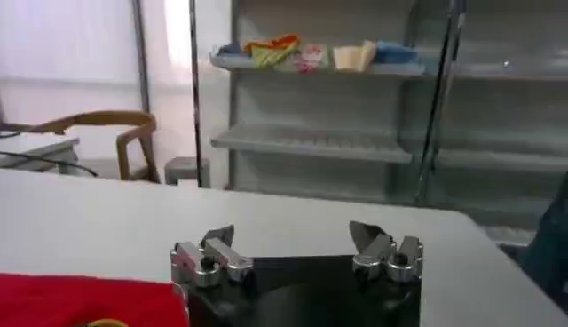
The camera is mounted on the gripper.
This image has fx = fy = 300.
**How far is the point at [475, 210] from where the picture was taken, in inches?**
About 51.8 inches.

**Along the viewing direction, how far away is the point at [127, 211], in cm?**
Somewhere near 54.7 centimeters.

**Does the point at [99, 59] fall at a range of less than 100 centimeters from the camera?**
No.

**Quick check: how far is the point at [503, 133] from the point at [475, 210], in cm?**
About 35.4 centimeters apart.

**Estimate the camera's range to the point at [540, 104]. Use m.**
Somewhere near 1.205 meters.

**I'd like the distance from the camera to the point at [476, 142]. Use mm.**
The point at [476, 142] sits about 1280 millimeters away.

